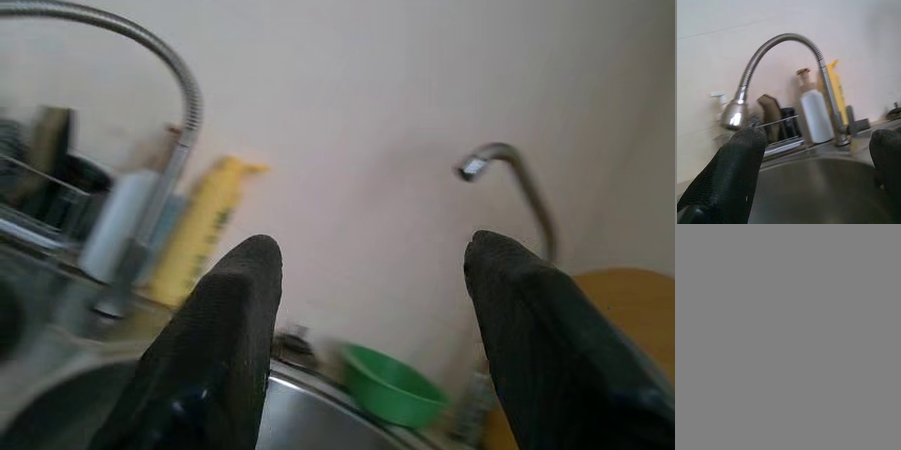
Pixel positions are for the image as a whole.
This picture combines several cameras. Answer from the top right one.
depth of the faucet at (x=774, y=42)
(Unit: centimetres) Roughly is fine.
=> 40
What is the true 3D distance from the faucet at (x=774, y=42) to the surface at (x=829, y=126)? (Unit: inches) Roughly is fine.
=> 10
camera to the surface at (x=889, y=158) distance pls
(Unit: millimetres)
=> 81
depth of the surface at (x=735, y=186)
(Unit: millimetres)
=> 65
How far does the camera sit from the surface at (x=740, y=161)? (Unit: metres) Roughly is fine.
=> 0.07
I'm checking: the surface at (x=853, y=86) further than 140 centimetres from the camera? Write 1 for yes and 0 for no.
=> 0
